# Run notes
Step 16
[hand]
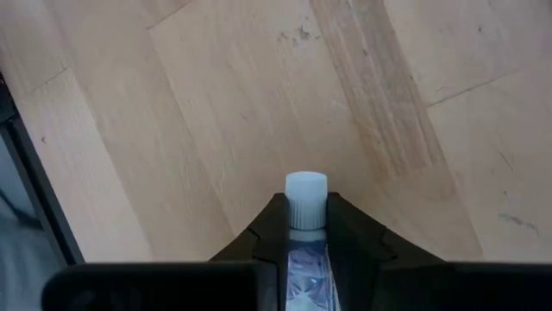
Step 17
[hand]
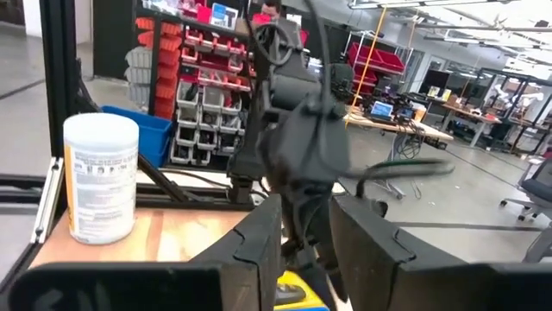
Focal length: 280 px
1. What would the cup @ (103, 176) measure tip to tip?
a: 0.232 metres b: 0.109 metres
a
